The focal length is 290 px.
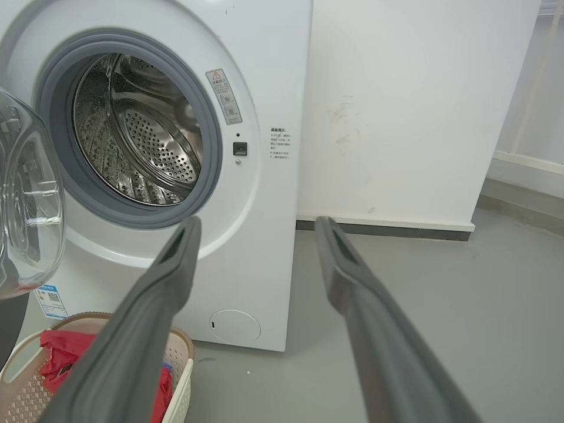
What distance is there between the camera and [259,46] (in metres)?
0.38

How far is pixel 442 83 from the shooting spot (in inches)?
36.55

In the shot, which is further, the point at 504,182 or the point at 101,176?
the point at 504,182

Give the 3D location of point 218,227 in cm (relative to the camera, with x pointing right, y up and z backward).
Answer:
(-11.8, -2.8, -53.4)

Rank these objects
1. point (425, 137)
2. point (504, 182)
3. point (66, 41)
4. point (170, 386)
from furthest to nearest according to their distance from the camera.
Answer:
1. point (504, 182)
2. point (425, 137)
3. point (170, 386)
4. point (66, 41)

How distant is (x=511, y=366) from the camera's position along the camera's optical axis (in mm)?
696

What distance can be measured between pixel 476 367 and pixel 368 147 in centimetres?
68.4

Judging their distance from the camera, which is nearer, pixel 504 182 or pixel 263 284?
pixel 263 284

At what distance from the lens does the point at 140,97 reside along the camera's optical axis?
76.5 cm

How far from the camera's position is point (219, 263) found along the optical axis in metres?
0.55

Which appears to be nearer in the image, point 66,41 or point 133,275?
point 66,41

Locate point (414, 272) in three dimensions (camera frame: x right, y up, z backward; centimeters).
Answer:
(42.4, -19.7, -98.3)

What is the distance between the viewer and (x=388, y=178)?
42.40 inches

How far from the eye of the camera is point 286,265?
0.54 meters

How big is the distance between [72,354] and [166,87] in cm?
65.4

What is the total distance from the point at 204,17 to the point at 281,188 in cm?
26.2

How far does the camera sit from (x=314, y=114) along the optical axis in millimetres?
985

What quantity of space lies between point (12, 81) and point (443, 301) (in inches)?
44.19

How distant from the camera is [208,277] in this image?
570 millimetres

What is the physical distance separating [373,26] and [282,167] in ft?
2.25

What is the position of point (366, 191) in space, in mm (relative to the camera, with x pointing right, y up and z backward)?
(305, 75, -1103)

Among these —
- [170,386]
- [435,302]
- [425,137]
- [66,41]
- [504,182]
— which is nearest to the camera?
[66,41]

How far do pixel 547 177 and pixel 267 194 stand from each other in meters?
1.55
